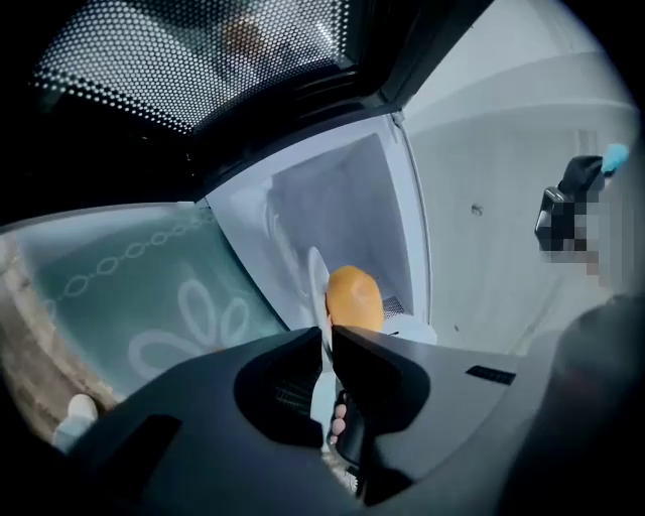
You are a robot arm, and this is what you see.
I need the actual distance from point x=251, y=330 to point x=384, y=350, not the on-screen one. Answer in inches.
10
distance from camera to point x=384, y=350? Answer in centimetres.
6
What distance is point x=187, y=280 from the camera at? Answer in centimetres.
15
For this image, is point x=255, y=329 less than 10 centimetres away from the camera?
no
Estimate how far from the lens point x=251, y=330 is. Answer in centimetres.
24
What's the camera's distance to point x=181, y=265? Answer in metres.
0.15
